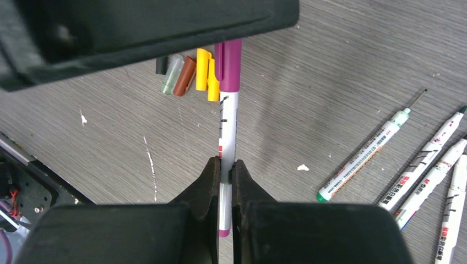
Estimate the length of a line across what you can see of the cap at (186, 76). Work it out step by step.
True size ~ 4.0 cm
Edges: (179, 96), (193, 59)
Size in the image = sqrt((193 - 179)**2 + (96 - 59)**2) = 40 px
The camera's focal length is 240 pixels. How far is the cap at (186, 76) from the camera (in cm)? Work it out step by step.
Depth = focal length * true size / size in the image = 240 * 4.0 / 40 = 24.0 cm
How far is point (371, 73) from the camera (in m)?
0.20
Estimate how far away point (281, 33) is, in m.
0.22
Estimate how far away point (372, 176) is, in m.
0.21
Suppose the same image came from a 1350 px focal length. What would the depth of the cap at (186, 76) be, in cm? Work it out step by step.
Depth = focal length * true size / size in the image = 1350 * 4.0 / 40 = 135.0 cm
